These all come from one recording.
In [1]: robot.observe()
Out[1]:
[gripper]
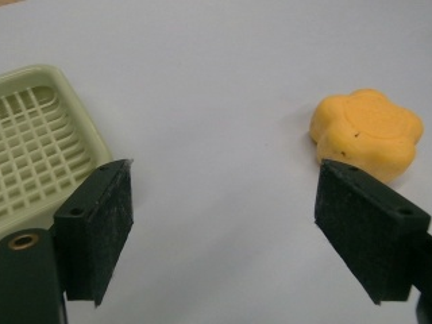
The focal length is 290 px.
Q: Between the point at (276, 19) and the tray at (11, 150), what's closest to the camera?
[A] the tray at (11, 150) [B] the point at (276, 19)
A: [A]
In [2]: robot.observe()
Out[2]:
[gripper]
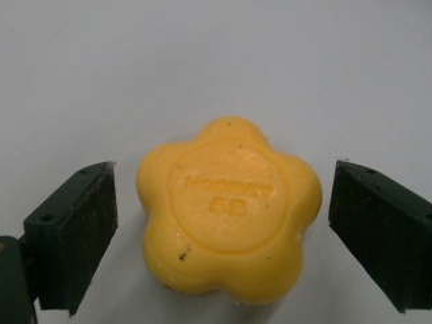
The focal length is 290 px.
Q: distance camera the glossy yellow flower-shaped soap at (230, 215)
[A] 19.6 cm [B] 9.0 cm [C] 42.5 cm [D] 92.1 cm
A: [B]
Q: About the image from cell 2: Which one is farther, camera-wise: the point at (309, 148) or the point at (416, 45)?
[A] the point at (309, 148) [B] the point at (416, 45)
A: [B]
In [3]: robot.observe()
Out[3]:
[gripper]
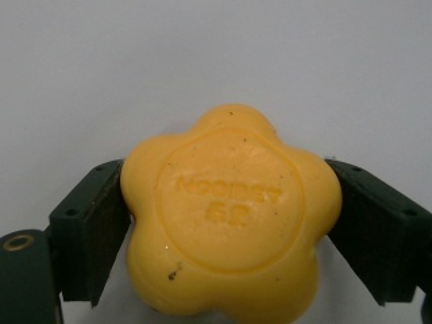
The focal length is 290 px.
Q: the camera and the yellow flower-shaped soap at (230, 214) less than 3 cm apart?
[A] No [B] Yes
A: [A]
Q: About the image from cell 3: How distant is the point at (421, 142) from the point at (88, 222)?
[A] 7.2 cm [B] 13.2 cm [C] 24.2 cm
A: [B]
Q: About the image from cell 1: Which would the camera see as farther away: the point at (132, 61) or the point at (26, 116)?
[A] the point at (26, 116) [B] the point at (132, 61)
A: [B]
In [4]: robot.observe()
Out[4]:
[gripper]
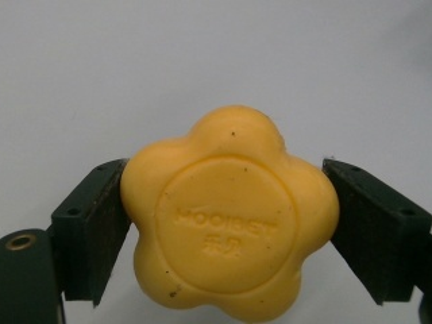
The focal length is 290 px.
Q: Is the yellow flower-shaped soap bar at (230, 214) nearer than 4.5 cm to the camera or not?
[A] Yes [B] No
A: [B]
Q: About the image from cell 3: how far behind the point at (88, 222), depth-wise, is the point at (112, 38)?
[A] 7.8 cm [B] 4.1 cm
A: [A]
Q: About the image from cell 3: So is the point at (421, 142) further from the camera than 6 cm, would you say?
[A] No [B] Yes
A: [B]
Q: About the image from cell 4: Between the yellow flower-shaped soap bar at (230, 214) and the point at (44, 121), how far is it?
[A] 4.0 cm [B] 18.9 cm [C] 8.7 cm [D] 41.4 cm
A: [B]
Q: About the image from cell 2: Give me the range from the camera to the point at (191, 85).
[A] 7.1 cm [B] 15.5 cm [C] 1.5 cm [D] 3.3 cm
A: [B]
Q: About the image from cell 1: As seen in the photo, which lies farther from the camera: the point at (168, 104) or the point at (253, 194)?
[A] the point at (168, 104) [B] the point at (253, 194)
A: [A]
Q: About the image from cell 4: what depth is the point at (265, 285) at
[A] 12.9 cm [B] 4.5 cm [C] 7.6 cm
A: [C]
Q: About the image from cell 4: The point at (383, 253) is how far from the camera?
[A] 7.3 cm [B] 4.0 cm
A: [A]
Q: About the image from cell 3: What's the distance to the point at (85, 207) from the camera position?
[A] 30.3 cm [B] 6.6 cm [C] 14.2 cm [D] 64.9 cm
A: [B]
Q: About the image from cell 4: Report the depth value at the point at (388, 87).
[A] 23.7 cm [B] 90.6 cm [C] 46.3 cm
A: [A]
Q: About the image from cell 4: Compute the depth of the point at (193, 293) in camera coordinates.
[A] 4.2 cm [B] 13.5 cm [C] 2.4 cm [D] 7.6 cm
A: [D]
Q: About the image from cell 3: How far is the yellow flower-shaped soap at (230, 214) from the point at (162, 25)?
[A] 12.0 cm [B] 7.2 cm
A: [A]
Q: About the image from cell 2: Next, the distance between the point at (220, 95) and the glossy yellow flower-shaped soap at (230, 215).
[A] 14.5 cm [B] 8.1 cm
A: [B]
